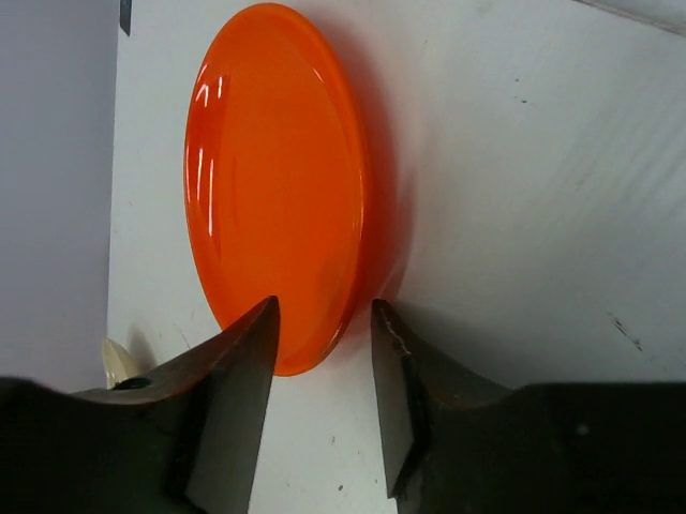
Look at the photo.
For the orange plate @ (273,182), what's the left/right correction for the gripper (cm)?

2.5 cm to the left, roughly.

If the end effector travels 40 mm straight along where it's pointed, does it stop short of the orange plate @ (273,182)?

Yes.

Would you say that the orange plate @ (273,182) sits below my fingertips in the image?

No.

